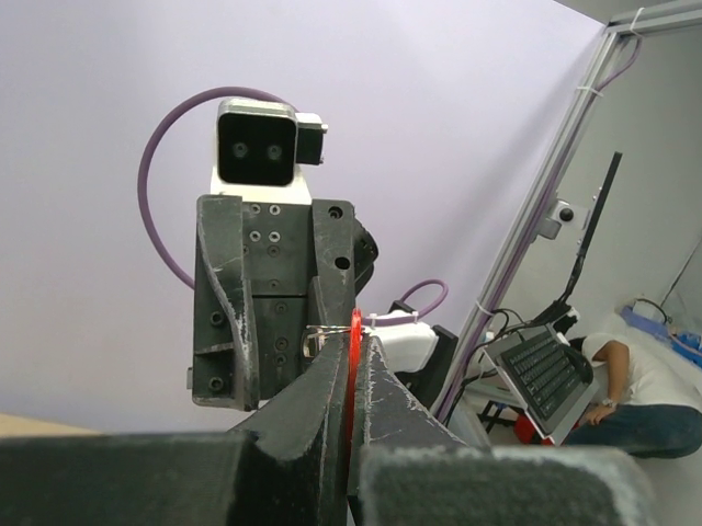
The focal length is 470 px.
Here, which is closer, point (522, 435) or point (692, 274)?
point (522, 435)

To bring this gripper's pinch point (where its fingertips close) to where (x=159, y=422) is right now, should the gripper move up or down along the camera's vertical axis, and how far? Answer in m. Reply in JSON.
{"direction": "down", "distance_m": 0.264}

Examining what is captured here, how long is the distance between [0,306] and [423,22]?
2.610 feet

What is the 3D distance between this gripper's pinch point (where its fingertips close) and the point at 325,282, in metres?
0.086

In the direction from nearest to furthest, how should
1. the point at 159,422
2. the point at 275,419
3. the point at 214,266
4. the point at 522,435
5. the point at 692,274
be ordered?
the point at 275,419
the point at 214,266
the point at 159,422
the point at 522,435
the point at 692,274

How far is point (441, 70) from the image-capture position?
729 millimetres

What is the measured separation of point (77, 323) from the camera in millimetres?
798

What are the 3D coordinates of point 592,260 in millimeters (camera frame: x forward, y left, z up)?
(2542, -1353, 15)

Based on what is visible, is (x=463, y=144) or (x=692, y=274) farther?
(x=692, y=274)

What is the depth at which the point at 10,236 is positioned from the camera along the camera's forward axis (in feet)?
2.440

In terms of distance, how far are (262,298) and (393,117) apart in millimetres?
568

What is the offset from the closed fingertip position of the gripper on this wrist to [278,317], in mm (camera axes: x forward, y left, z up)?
(95, 39, -2)

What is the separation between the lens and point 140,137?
0.720 m

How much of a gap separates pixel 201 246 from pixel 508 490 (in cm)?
21.5

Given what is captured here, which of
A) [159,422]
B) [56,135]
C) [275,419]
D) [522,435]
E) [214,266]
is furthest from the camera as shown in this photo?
[522,435]

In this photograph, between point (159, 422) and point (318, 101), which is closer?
point (318, 101)

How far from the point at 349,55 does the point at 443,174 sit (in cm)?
23.8

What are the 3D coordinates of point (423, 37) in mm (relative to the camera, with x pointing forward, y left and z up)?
(712, -112, 343)

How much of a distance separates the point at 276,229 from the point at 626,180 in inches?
104.13

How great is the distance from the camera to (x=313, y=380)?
4.02 inches

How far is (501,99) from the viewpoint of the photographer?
0.749 m

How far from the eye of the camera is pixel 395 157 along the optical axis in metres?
0.763

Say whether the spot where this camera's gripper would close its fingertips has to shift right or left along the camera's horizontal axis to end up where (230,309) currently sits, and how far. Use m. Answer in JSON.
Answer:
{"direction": "left", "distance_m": 0.054}

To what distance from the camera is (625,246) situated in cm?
253.9

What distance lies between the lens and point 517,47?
0.727 metres

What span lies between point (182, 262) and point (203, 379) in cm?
60.5

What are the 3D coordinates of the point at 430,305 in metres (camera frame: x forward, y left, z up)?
(0.839, -0.144, -0.076)
